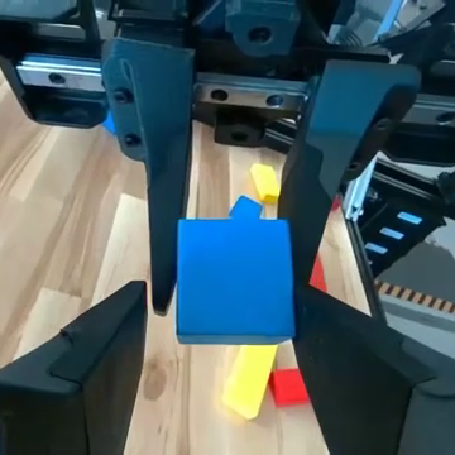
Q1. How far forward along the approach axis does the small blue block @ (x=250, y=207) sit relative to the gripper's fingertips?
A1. 14.3 inches

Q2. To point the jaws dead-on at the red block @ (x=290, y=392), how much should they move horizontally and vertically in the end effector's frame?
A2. Right by 3.1 inches / down by 7.8 inches

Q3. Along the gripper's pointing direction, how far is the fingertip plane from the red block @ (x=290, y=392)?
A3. 7.6 inches

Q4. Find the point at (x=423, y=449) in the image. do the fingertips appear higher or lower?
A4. Higher

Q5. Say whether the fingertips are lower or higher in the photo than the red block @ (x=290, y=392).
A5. Higher

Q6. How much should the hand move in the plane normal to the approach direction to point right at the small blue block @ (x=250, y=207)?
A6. Right by 2.5 inches / down by 3.2 inches

